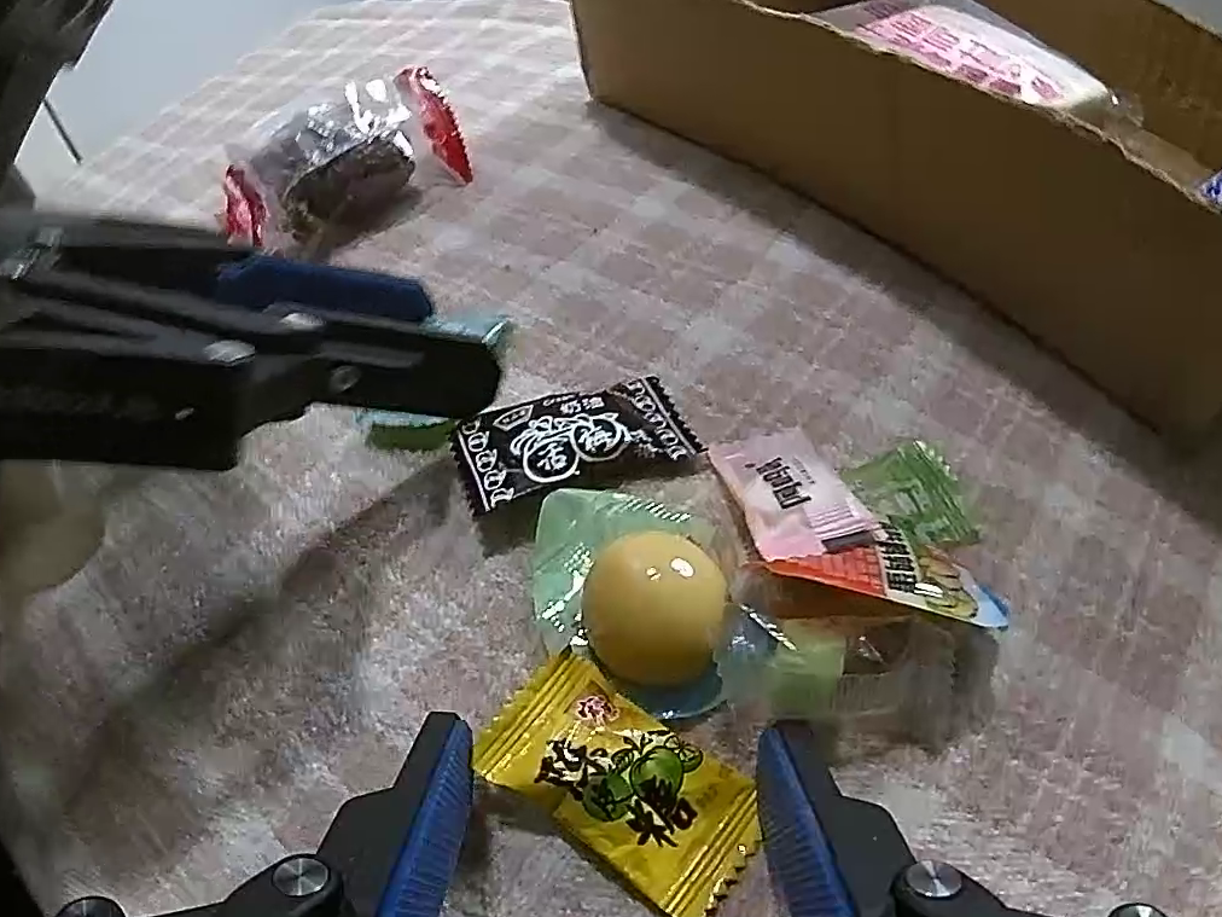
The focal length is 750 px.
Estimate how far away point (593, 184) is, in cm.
22.5
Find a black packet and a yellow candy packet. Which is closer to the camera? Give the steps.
Black packet: at (574, 442), depth ≈ 15.4 cm
Yellow candy packet: at (622, 805), depth ≈ 11.6 cm
Comparison: 11.6 < 15.4
Closer: yellow candy packet
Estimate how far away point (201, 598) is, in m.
0.159
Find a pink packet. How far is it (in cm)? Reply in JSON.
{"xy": [785, 497], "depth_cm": 13.6}
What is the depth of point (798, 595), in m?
0.120
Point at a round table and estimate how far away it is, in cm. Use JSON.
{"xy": [1208, 690], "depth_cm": 11.4}
